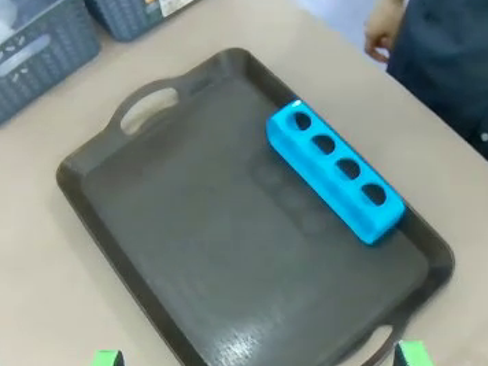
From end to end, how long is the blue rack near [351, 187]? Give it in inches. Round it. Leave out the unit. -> 7
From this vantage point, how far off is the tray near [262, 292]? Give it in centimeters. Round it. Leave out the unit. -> 51
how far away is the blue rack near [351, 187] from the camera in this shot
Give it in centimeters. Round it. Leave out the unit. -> 49
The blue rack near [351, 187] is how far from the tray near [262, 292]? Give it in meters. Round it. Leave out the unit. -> 0.14
